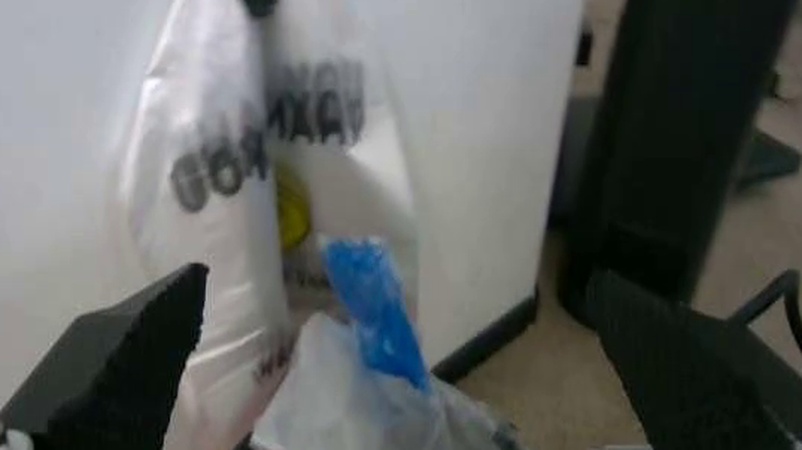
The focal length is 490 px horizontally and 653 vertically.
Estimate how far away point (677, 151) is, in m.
0.733
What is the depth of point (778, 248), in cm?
106.5
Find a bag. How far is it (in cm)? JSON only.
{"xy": [197, 176], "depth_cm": 37.8}
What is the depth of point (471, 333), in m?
0.784
